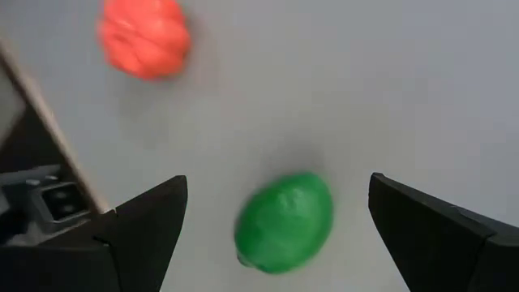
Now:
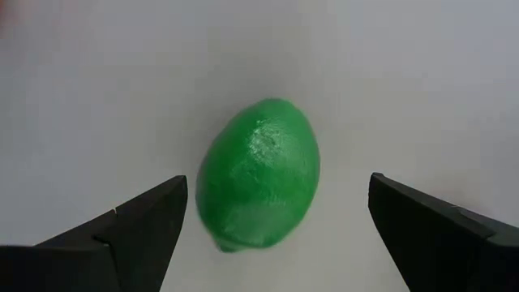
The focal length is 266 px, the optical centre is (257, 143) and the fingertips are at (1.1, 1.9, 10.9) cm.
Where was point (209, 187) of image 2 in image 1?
[243, 224]
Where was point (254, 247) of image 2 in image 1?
[264, 271]
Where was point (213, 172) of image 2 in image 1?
[247, 214]
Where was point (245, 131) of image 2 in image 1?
[278, 188]
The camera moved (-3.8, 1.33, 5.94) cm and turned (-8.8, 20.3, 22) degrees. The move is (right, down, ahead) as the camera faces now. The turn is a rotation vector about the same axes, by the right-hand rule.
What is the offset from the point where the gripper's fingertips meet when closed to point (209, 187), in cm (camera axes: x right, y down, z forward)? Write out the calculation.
In image 1: (243, 224)
Lens distortion: small
With the camera's turn undone = (243, 224) rotated by (8.8, -20.3, -22) degrees = (173, 203)
Parallax in x = 173 - 209 = -36 px
Pixels from centre = 173 - 257 = -84 px
Depth = (focal length * move right - pixels from centre * move ahead) / parallax = (266 * (-3.8) - (-84) * 5.94) / (-36) = (-1010.8 - (-498.96)) / (-36) = -511.84 / (-36) = 14.2 cm
Right of the camera = (x - centre x) * depth / focal length = (209 - 257) * 14.2 / 266 = -2.6 cm
Down from the camera = (y - centre y) * depth / focal length = (187 - 143) * 14.2 / 266 = 2.3 cm
From the fingertips = (right, down, depth) - fingertips = (-2.6, 2.3, 14.2) - (1.1, 1.9, 10.9) = (-3.7, 0.4, 3.3) cm
Between the fingers? no
